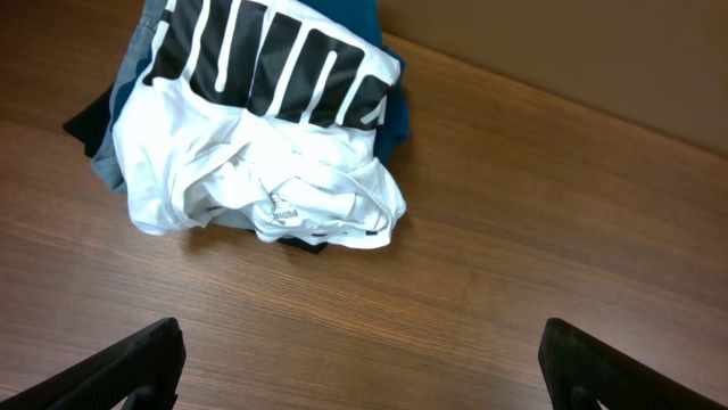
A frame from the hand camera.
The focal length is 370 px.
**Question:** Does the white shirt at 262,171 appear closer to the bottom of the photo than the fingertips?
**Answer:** No.

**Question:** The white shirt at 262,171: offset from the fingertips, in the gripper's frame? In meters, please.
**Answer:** You'd move 0.083 meters left, 0.034 meters down and 0.210 meters forward.

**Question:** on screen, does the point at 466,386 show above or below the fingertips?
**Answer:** In the shot, the point at 466,386 is below the fingertips.

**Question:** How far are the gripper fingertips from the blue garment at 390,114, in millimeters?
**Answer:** Roughly 296 millimeters.

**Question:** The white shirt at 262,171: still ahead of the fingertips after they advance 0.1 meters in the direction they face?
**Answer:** Yes.

